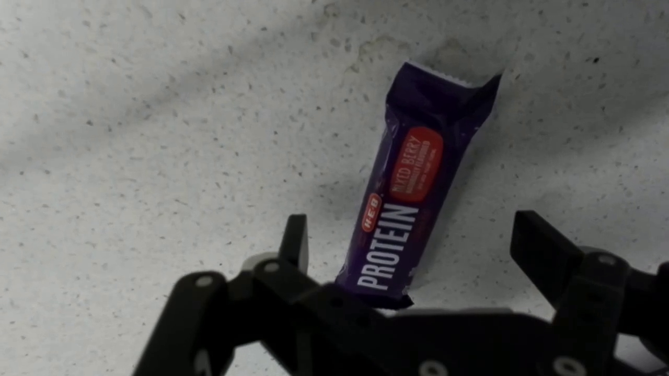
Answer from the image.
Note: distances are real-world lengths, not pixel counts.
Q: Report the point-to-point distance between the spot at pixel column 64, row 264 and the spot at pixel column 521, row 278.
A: Approximately 26.5 cm.
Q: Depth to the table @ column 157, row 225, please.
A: Approximately 19.8 cm.
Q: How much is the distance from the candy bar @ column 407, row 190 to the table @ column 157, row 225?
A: Approximately 12.9 cm.
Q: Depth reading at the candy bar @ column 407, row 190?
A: Approximately 17.6 cm.
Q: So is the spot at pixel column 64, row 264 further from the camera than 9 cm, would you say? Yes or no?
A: Yes.
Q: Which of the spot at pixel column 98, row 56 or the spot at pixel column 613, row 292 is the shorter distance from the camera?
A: The spot at pixel column 613, row 292.
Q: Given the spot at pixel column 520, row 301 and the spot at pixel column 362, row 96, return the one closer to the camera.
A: The spot at pixel column 362, row 96.
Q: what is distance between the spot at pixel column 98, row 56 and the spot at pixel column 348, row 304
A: Approximately 14.2 cm.
